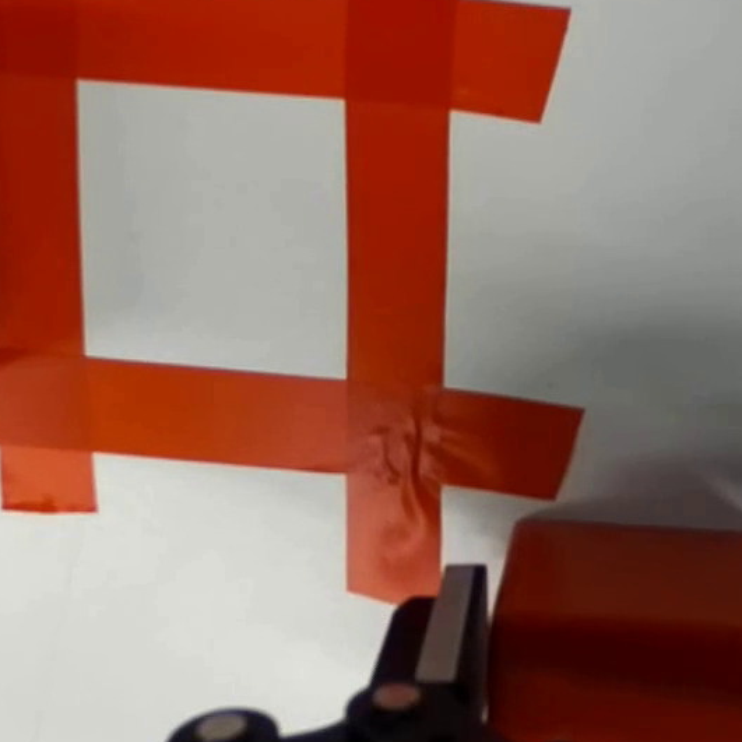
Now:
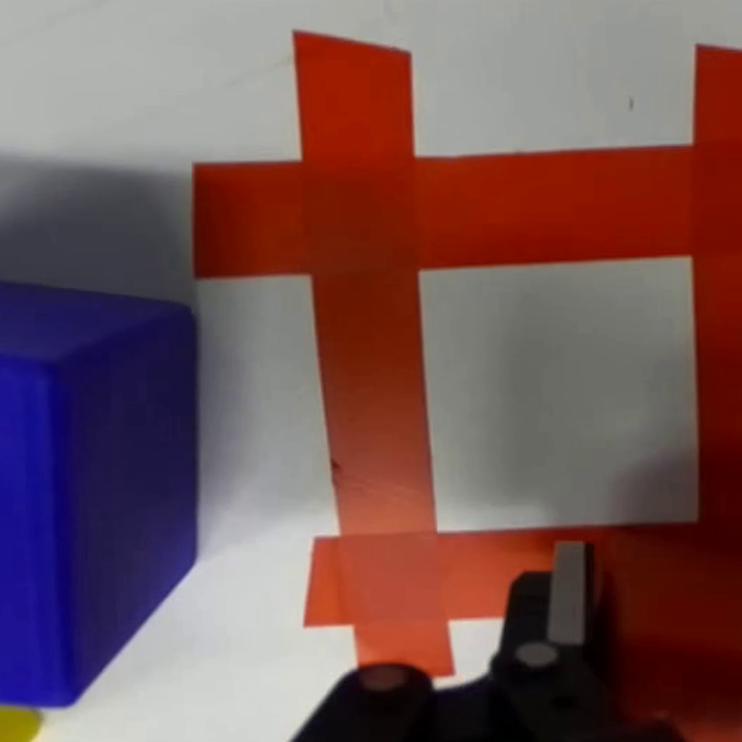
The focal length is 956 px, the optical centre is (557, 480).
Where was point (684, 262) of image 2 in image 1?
[337, 104]
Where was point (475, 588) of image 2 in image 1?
[127, 422]
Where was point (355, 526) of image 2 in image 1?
[4, 339]
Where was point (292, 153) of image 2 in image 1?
out of view
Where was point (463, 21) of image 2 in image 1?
out of view
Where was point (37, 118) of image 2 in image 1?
out of view
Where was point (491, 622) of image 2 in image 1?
[136, 460]
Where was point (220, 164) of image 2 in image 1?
out of view
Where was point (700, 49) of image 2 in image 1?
out of view
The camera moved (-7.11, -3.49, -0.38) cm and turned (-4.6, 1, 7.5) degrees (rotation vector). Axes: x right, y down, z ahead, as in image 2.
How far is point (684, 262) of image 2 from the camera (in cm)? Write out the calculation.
Match in image 1: (337, 104)
Lens distortion: small
With the camera's turn undone = (337, 104) rotated by (4.6, -1, -7.5) degrees = (257, 45)
Shift in x = 257 − 684 = -427 px
Pixels from centre = 257 − 557 = -300 px
Depth = (focal length × move right − pixels from centre × move ahead) / shift = (956 × (-7.11) − (-300) × (-0.38)) / (-427) = (-6797.16 − 114) / (-427) = -6911.16 / (-427) = 16.2 cm
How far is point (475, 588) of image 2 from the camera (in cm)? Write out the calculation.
Match in image 1: (127, 422)
Lens distortion: small
With the camera's turn undone = (127, 422) rotated by (4.6, -1, -7.5) degrees = (95, 403)
Shift in x = 95 − 475 = -380 px
Pixels from centre = 95 − 557 = -462 px
Depth = (focal length × move right − pixels from centre × move ahead) / shift = (956 × (-7.11) − (-462) × (-0.38)) / (-380) = (-6797.16 − 175.56) / (-380) = -6972.72 / (-380) = 18.3 cm
